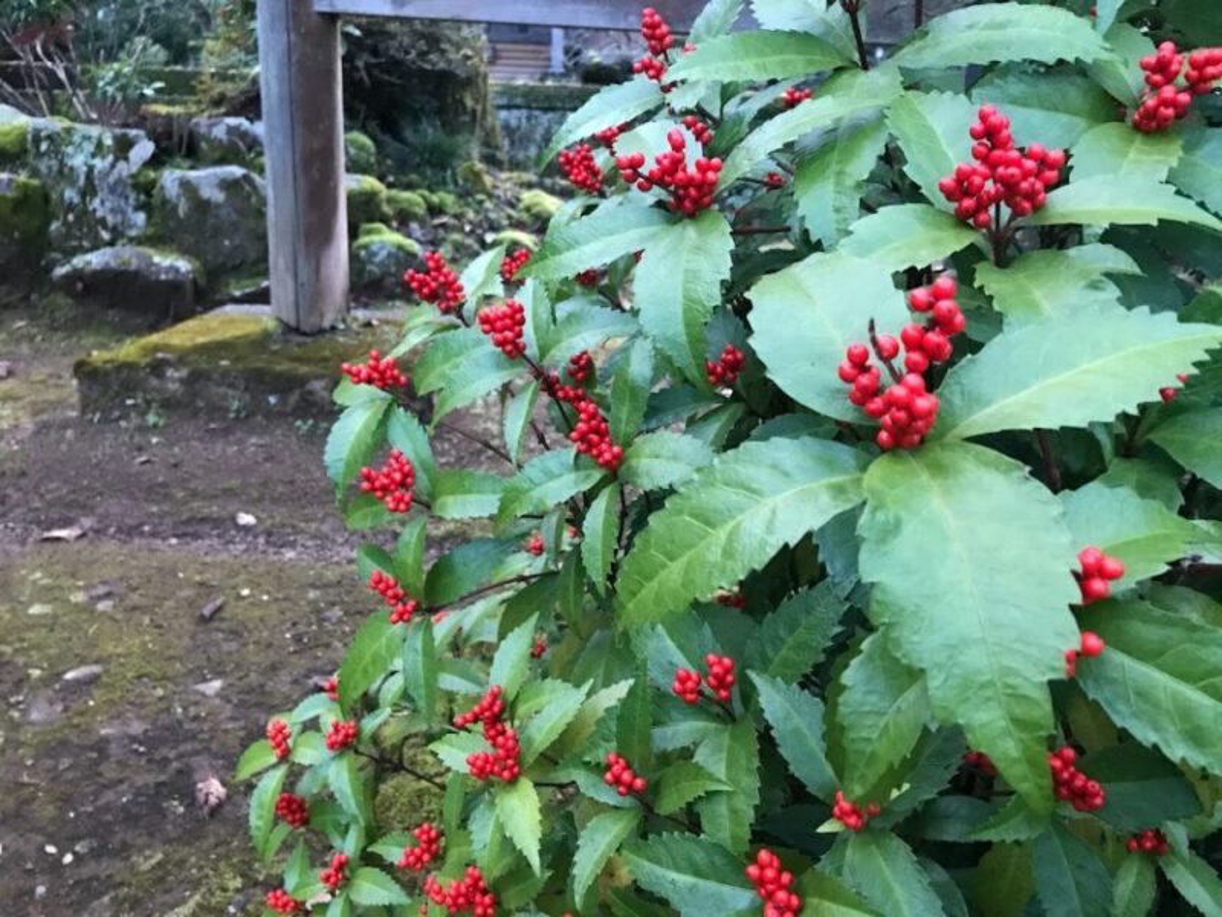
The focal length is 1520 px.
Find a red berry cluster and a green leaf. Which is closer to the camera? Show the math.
Red berry cluster: at (1001, 173), depth: about 60.7 cm
Green leaf: at (975, 596), depth: about 51.5 cm
Compare the depths: 51.5 < 60.7
Closer: green leaf
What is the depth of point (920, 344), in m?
0.56
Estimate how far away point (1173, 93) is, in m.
0.66
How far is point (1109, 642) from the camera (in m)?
0.56
